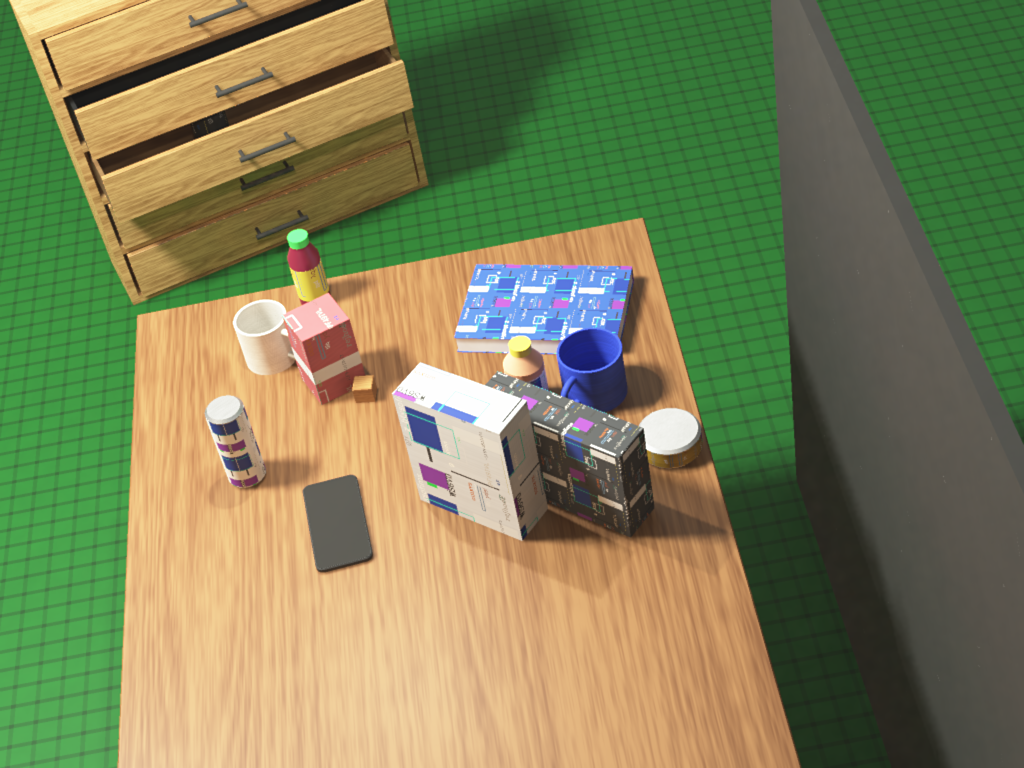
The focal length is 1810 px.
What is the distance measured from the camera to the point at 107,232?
12.256 feet

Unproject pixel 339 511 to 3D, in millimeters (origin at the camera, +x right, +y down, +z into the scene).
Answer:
(-230, 170, 2415)

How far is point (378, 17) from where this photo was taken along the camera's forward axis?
143.03 inches

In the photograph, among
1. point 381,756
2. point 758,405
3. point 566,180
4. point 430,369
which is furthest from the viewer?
point 566,180

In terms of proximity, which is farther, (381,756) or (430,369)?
(430,369)

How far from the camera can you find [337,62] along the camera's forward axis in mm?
3654

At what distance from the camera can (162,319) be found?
2.769 metres

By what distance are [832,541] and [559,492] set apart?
2.524ft

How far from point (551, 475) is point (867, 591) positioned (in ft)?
2.077

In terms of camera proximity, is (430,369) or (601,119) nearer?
(430,369)

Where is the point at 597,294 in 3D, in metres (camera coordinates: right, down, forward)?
(0.124, -0.130, 2.621)

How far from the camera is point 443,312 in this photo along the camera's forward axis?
8.812ft

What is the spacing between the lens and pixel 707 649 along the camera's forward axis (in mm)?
2174

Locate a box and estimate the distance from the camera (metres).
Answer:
(587, 457), 2.255 metres

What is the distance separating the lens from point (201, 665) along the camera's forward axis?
2270 mm

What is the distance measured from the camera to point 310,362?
99.32 inches

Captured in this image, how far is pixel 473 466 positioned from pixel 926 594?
0.588 meters

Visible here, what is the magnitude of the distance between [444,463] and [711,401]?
1189 mm
